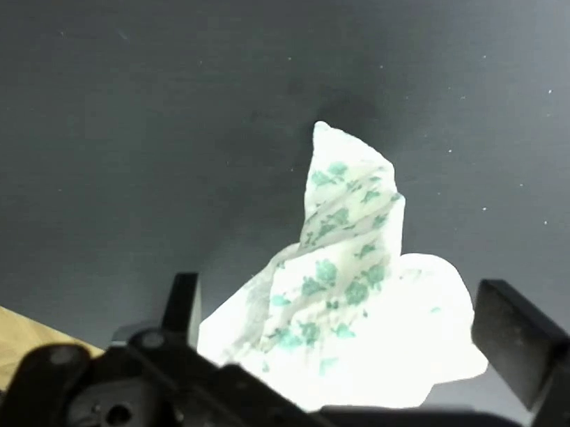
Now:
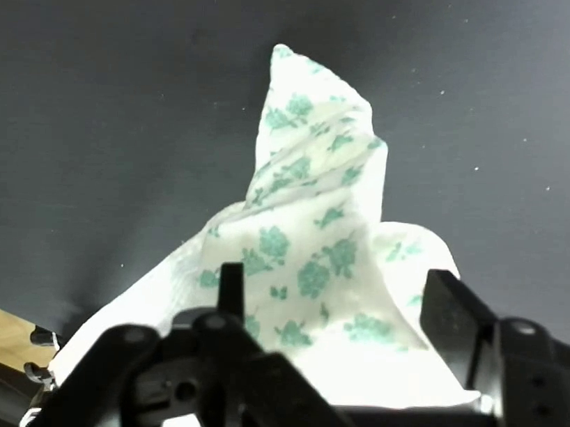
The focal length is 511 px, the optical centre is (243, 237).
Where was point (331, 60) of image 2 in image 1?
[360, 132]
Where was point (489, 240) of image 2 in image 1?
[502, 267]
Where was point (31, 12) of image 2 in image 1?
[128, 106]
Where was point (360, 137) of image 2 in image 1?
[385, 192]
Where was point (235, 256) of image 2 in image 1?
[297, 282]
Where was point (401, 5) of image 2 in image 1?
[412, 89]
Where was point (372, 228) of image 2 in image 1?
[395, 258]
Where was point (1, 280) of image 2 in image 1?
[90, 317]
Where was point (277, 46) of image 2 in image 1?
[318, 123]
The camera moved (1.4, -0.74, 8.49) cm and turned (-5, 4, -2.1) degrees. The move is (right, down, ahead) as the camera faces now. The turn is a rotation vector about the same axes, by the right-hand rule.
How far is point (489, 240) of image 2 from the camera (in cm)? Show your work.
Same point in image 1: (502, 267)
Lens distortion: small
Without the rotation = (502, 267) rotated by (5, -4, 2.1) degrees = (458, 231)
Parallax in x = 458 - 489 = -31 px
Pixels from centre = 458 - 243 = 215 px
Depth = (focal length * move right - pixels from centre * move ahead) / parallax = (511 * 1.4 - 215 * 8.49) / (-31) = (715.4 - 1825.35) / (-31) = -1109.95 / (-31) = 35.8 cm
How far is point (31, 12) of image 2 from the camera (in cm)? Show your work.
Same point in image 1: (128, 106)
Lens distortion: small
Without the rotation = (128, 106) rotated by (5, -4, 2.1) degrees = (92, 49)
Parallax in x = 92 - 31 = 61 px
Pixels from centre = 92 - 243 = -151 px
Depth = (focal length * move right - pixels from centre * move ahead) / parallax = (511 * 1.4 - (-151) * 8.49) / 61 = (715.4 - (-1281.99)) / 61 = 1997.39 / 61 = 32.7 cm
